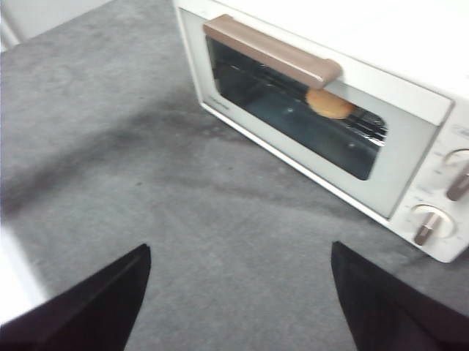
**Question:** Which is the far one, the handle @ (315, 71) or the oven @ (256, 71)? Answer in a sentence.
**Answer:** The oven is further.

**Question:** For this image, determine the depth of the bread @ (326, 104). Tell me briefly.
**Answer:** About 320 millimetres.

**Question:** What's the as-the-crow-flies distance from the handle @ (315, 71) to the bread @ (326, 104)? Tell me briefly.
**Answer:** Straight line: 77 millimetres.

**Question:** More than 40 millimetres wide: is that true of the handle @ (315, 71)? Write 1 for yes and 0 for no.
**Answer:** 0

